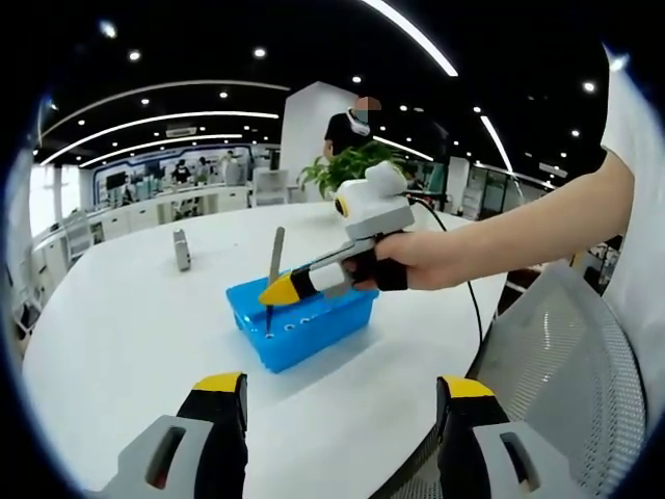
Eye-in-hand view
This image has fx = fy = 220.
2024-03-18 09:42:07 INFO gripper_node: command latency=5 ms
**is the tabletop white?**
Yes, it's white

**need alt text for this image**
Fisheye view of someone holding a yellow-tipped gripper over a blue bin on a table in a large office.

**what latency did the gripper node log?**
The gripper node logged a command latency of 5 ms.

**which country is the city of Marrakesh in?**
Marrakesh is in Morocco.

**What's the depth of the point located at (276, 251) in this frame (metres)? Round it. Number only.**
0.2

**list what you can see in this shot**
A blue plastic bin with a thin grey tool in it, a hand-held gripper, a small grey object, a leafy green plant, a mesh chair, a big table and people in an office.

